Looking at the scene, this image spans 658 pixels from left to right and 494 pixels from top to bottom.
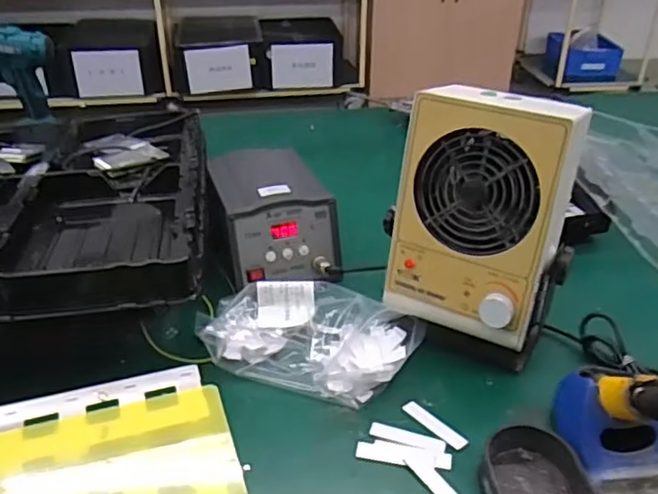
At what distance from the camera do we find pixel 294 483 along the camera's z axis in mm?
489

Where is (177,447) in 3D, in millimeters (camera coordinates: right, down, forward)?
(-85, 113, 351)

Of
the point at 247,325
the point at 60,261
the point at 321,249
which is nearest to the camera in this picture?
the point at 60,261

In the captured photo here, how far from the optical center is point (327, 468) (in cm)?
50.5

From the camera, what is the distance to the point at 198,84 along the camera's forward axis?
2.66 m

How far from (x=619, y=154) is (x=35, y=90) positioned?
91.0 cm

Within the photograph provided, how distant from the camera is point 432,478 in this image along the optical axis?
49.8 cm

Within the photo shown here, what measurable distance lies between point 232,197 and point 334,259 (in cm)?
13.7

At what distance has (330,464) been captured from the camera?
0.51 metres

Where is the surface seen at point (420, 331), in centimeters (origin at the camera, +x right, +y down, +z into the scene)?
(9.1, 8.3, 62.0)

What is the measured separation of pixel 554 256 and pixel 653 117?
1.47m

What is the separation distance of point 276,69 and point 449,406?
91.00 inches

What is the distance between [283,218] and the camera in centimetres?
70.0

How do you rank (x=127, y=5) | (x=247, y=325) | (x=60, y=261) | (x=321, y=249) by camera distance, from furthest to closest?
1. (x=127, y=5)
2. (x=321, y=249)
3. (x=247, y=325)
4. (x=60, y=261)

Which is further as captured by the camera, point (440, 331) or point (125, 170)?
point (125, 170)

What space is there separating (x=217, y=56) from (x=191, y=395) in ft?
7.89

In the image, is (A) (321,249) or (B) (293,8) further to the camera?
(B) (293,8)

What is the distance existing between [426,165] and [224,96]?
2.35m

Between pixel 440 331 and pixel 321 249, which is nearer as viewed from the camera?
pixel 440 331

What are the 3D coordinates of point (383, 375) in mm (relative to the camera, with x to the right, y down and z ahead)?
(50, 118, 573)

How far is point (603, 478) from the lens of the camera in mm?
478

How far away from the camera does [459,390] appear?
1.905 feet

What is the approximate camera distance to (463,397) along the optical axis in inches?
22.63
